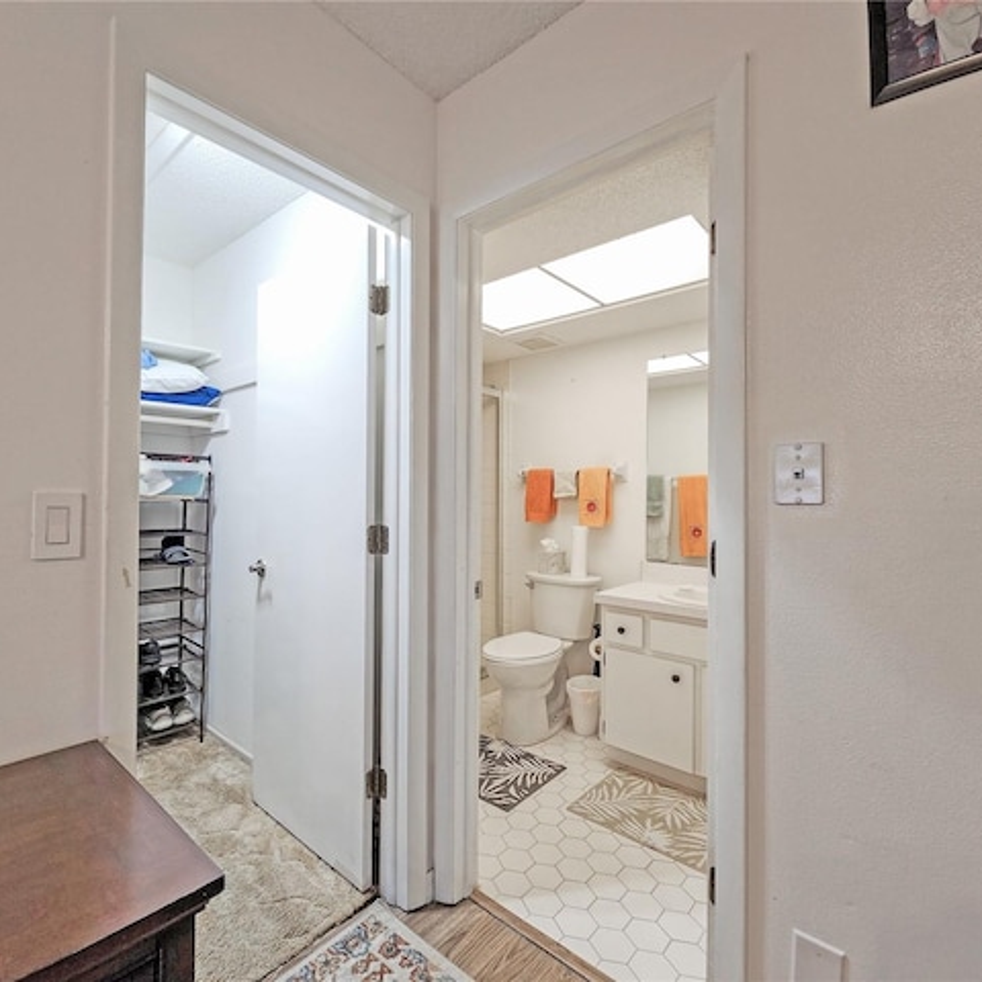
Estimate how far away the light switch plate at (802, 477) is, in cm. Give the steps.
Edges: (799, 442), (799, 505)
Actual size ~ 12.1 cm
Size in the image = 505 - 442 = 63 px
Focal length ~ 560 px
Depth = focal length * actual size / size in the image = 560 * 12.1 / 63 = 107.6 cm
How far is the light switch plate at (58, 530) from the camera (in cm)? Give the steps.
Edges: (57, 490), (57, 560)
Actual size ~ 12.2 cm
Size in the image = 560 - 490 = 70 px
Depth = focal length * actual size / size in the image = 560 * 12.2 / 70 = 97.6 cm
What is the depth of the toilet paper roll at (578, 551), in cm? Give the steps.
Edges: (579, 525), (578, 577)
Actual size ~ 30.5 cm
Size in the image = sqrt((579 - 578)**2 + (577 - 525)**2) = 52 px
Depth = focal length * actual size / size in the image = 560 * 30.5 / 52 = 328.5 cm
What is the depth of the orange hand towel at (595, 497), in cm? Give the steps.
Edges: (595, 466), (595, 528)
Actual size ~ 36.0 cm
Size in the image = 528 - 466 = 62 px
Depth = focal length * actual size / size in the image = 560 * 36.0 / 62 = 325.2 cm
